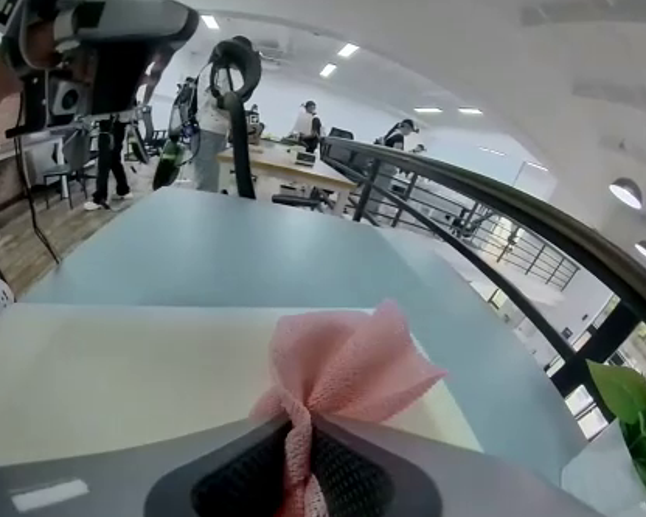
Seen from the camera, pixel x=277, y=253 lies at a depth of 382 mm.
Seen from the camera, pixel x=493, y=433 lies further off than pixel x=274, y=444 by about 112 mm.
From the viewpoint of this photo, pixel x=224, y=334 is 141 mm away.
